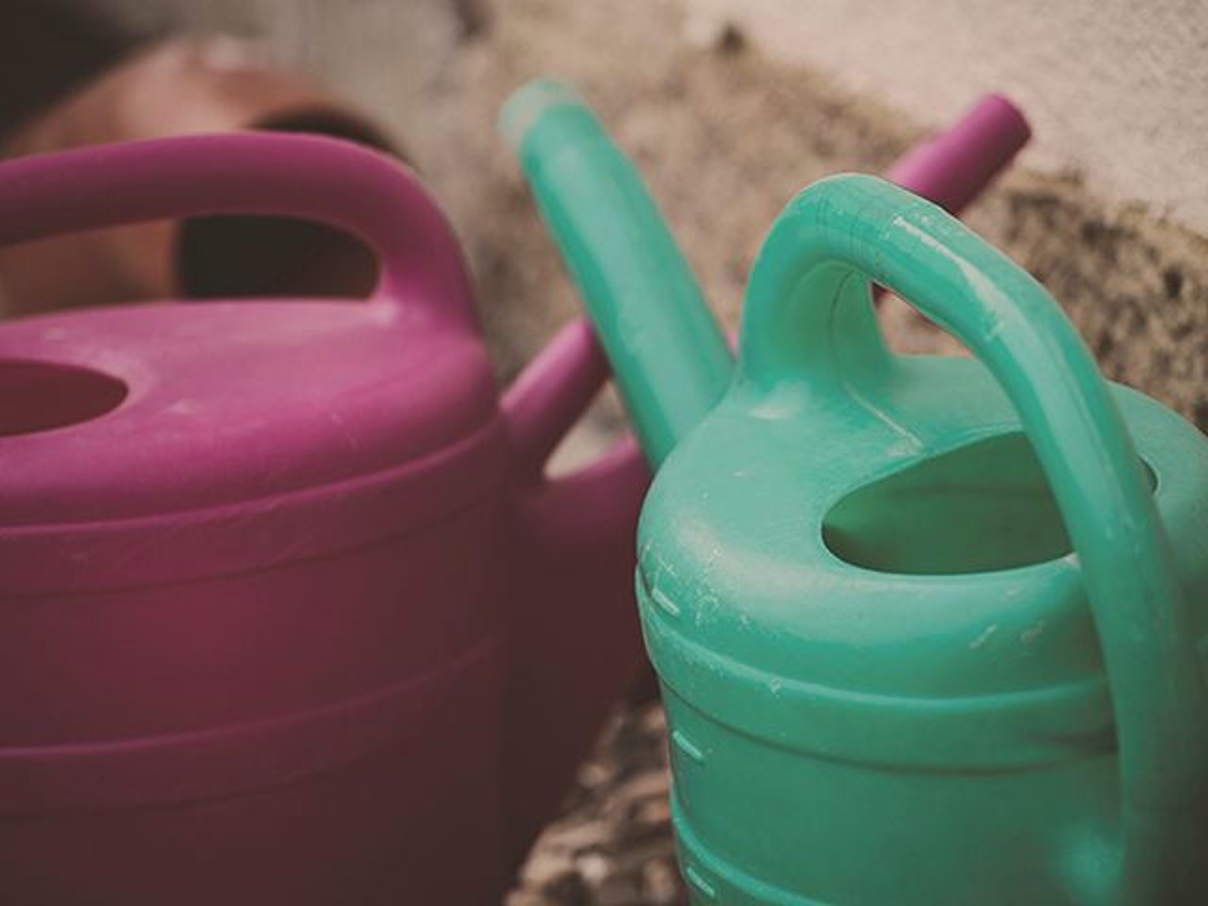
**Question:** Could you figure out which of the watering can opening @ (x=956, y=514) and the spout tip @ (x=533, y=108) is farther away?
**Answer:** the spout tip

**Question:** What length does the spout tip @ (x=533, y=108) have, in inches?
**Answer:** 1.3 inches

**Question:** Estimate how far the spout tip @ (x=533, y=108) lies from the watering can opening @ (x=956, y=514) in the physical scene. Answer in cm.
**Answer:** 28.1 centimeters

